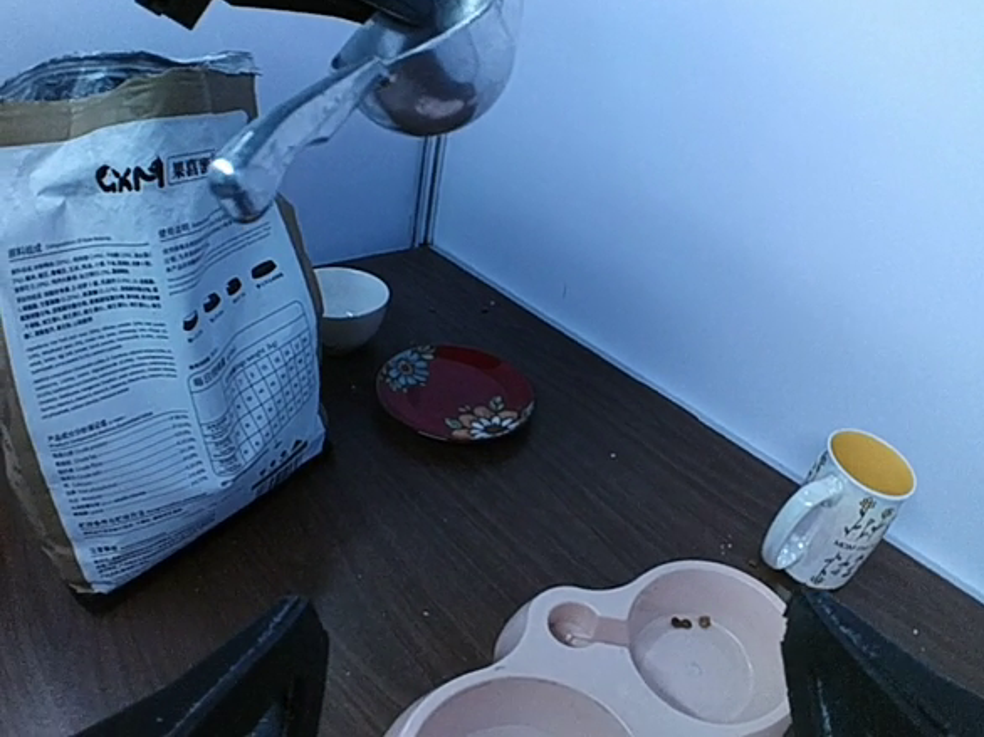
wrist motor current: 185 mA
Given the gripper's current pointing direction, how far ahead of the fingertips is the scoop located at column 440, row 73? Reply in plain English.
9.9 cm.
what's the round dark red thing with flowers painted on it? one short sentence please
it's a plate with a floral pattern.
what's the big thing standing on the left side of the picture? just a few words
a bag of pet food
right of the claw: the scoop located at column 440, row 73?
No
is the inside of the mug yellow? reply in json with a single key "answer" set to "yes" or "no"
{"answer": "yes"}
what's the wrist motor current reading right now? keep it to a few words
185 mA
